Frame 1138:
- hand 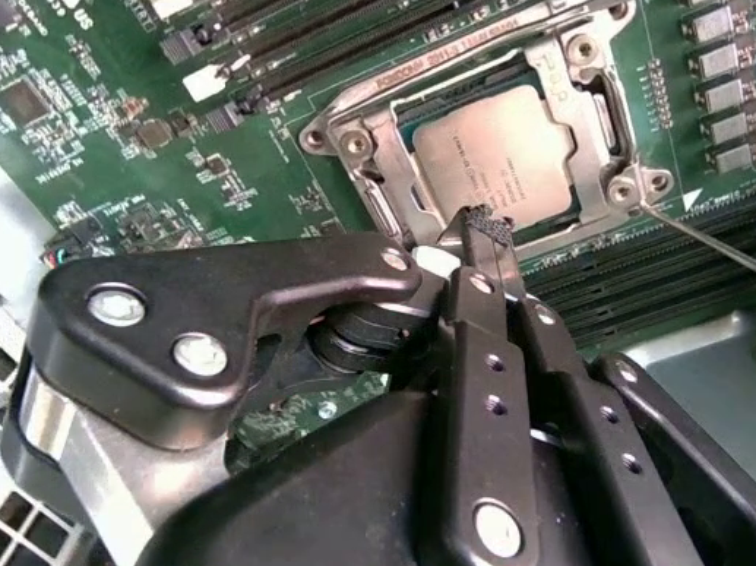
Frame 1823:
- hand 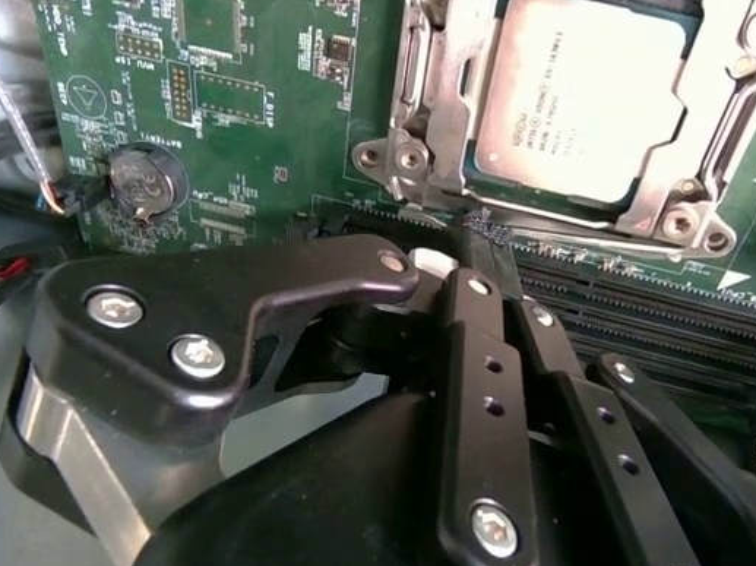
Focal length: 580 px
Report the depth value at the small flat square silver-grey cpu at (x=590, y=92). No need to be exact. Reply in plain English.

The small flat square silver-grey cpu at (x=590, y=92) sits about 13 cm away.

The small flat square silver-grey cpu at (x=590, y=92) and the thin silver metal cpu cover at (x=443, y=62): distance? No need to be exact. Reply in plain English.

3 cm

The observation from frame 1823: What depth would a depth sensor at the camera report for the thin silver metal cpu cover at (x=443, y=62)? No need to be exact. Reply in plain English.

Roughly 13 cm.

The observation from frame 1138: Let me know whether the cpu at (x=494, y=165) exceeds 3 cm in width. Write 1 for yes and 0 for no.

1

